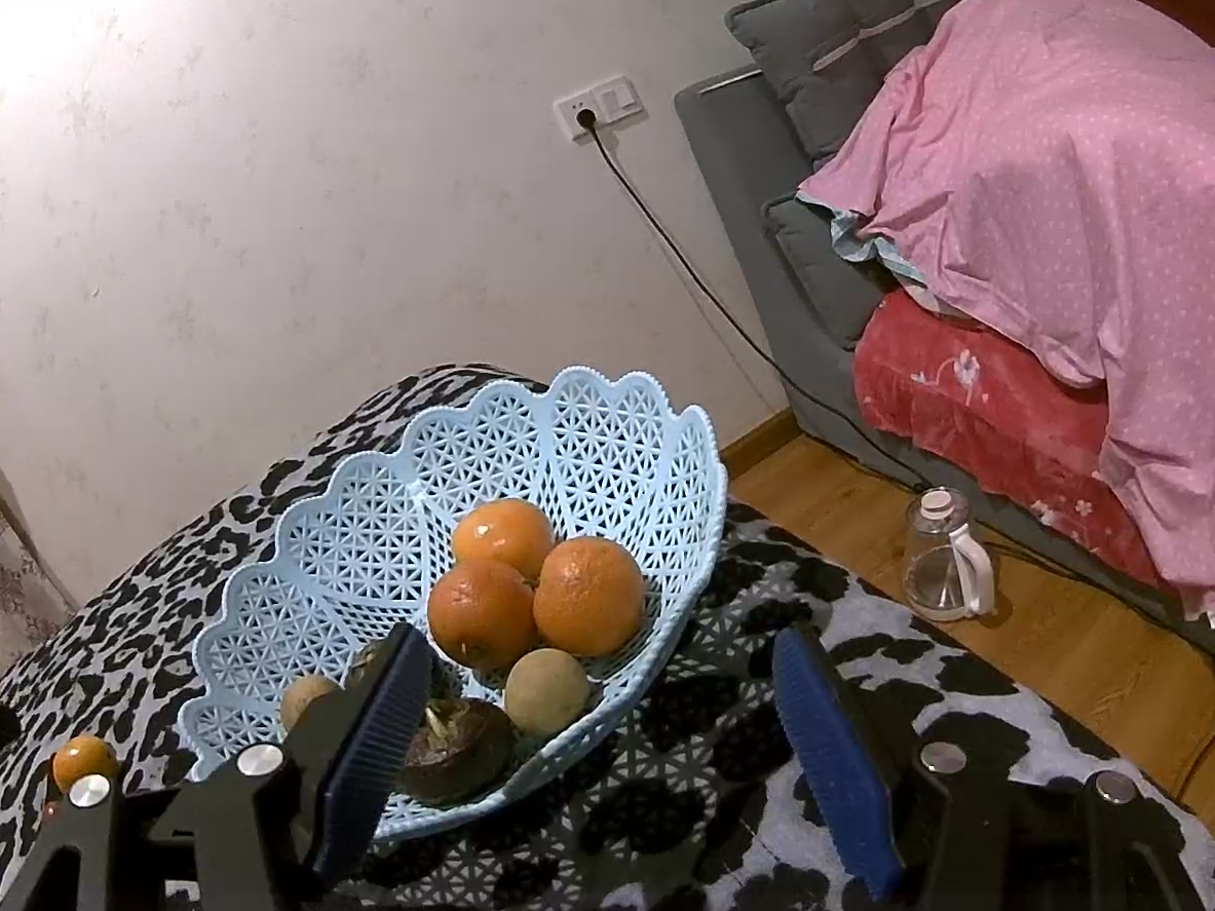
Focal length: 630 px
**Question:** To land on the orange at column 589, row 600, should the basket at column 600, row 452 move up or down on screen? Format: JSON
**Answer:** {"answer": "down"}

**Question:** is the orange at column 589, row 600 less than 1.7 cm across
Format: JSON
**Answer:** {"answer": false}

